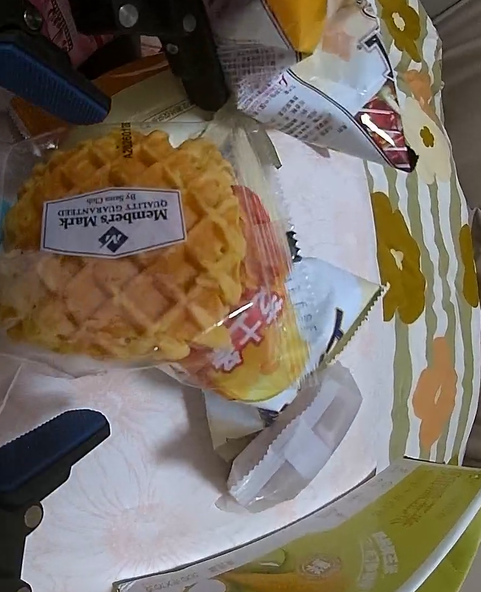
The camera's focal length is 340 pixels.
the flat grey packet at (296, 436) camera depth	13 centimetres.
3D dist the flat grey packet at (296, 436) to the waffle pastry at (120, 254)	10 centimetres.
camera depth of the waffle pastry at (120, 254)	8 centimetres.
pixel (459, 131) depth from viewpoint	112 centimetres.
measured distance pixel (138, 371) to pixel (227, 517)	12 centimetres.
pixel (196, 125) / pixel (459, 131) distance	153 centimetres.
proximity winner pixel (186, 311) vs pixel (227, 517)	Pixel (186, 311).
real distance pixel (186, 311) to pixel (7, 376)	10 centimetres.
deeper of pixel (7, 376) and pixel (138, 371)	Pixel (138, 371).
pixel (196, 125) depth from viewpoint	13 centimetres.
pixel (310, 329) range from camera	13 centimetres.
